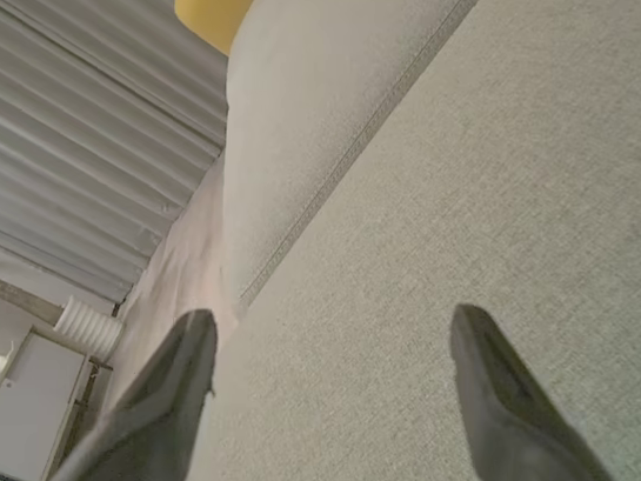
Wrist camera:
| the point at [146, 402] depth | 8.3 centimeters |
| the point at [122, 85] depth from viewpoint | 370.7 centimeters |
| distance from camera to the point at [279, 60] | 110.8 centimeters |
